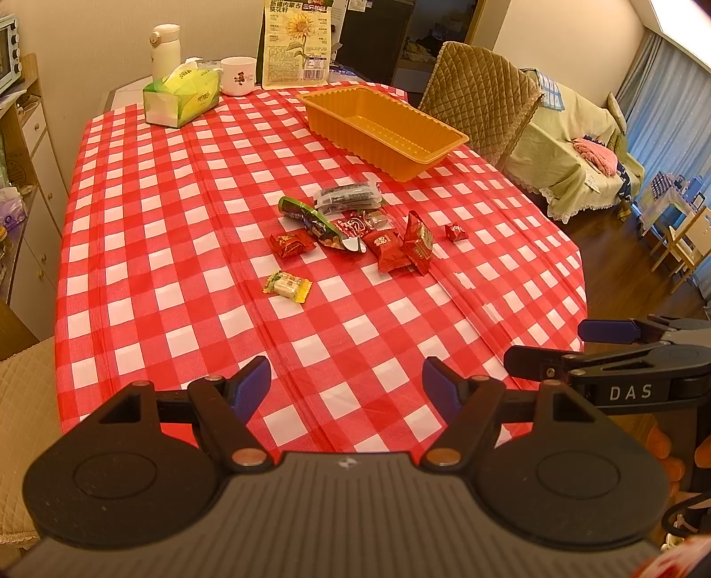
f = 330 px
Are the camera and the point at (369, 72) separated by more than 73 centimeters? yes
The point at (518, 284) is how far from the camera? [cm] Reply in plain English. From the lens, the point at (518, 284) is about 42.5 centimeters away.
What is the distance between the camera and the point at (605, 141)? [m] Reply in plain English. The distance between the lens and the point at (605, 141) is 2.732 meters.
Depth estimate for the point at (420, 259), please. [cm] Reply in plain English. Along the camera's viewing axis, the point at (420, 259) is 38.9 centimeters out.
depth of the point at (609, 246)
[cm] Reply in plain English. Seen from the camera, the point at (609, 246) lies at a depth of 219.4 centimeters.
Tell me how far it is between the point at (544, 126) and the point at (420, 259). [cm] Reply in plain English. The straight-line distance between the point at (544, 126) and the point at (420, 259) is 243.9 centimeters.
